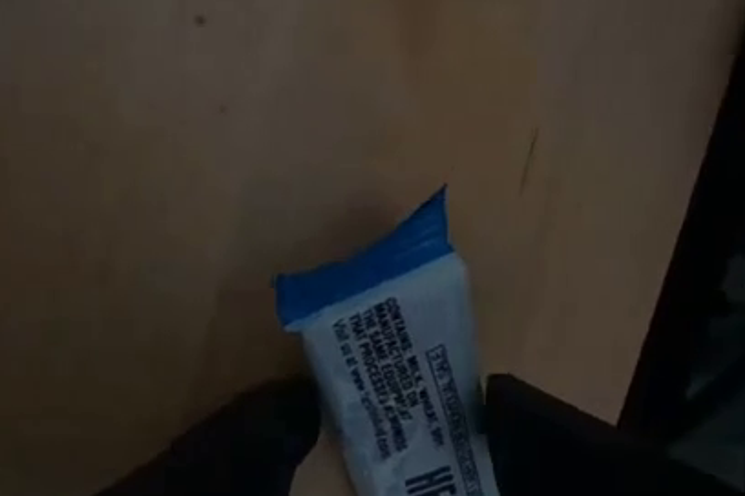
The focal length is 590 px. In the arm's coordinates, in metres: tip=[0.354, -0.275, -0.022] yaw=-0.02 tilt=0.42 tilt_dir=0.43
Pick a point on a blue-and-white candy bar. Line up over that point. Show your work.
Blue-and-white candy bar: pixel (400, 422)
Spot straight below the gripper: (390, 403)
Offset right in the picture: about -0.006 m
Offset up in the picture: about 0.002 m
Picture right, in the arm's axes = (cos(yaw), sin(yaw)) = (cos(-0.02), sin(-0.02)) = (1.000, -0.020)
Picture up, in the arm's axes = (-sin(yaw), cos(yaw)) = (0.020, 1.000)
Move = offset right * picture right + offset up * picture up = -0.006 * (1.000, -0.020) + 0.002 * (0.020, 1.000) = (-0.006, 0.002) m
Goal = tip + move = (0.354, -0.275) + (-0.006, 0.002) = (0.348, -0.273) m
Distance to move = sqrt((-0.006)^2 + 0.002^2) = 0.006 m
Lined up before moving (within 0.02 m)? 0.006 < 0.02, so yes
